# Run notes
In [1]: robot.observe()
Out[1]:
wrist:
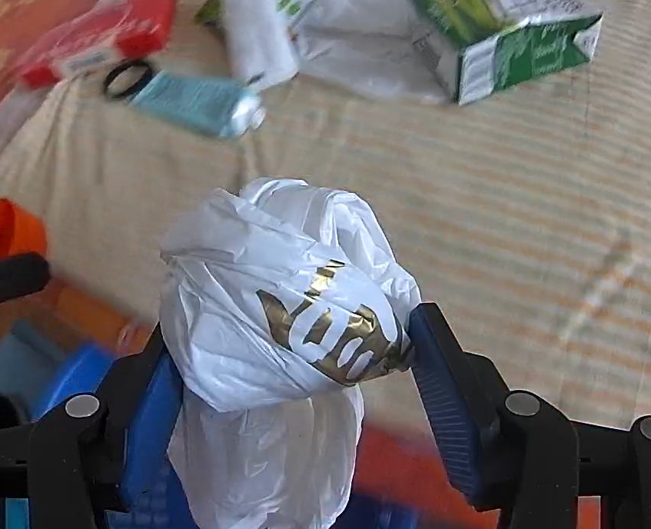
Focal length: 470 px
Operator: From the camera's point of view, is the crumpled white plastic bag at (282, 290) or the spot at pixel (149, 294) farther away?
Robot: the spot at pixel (149, 294)
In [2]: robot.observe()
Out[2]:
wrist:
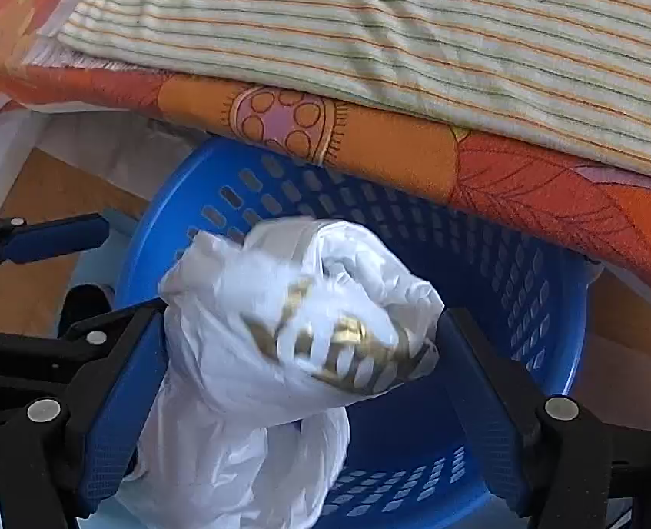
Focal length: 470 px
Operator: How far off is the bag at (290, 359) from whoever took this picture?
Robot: 10.9 centimetres
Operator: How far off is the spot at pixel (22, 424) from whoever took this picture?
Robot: 6.9 centimetres
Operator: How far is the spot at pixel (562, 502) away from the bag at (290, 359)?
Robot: 6.8 centimetres
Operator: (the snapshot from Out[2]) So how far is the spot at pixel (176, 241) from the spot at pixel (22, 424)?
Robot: 23.2 centimetres
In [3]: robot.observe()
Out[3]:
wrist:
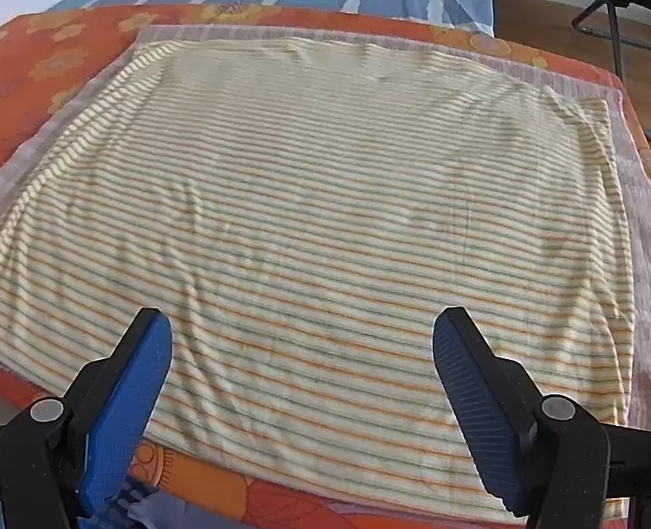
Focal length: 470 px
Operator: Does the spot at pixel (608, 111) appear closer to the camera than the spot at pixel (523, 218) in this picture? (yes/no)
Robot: no
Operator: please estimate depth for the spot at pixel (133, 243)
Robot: 34.5 centimetres
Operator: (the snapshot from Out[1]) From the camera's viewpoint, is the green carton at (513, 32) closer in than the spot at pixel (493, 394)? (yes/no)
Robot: no
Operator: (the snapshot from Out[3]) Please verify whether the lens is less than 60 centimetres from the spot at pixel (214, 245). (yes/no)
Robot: yes
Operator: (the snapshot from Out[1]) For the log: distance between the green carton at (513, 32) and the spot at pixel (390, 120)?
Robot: 8.6 centimetres
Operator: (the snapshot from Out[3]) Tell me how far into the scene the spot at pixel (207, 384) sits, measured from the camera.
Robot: 28.1 centimetres
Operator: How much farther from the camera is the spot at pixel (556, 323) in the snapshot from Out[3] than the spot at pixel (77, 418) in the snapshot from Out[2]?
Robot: 22.6 centimetres
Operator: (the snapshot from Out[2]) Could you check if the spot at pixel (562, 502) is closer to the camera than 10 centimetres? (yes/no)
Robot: yes
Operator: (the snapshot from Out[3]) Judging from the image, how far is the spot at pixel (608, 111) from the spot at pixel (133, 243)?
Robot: 51.7 centimetres
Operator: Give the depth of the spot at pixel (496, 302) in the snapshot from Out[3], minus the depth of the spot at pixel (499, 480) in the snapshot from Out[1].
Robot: 24.4 centimetres
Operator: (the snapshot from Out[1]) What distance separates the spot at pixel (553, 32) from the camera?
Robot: 22.4 centimetres
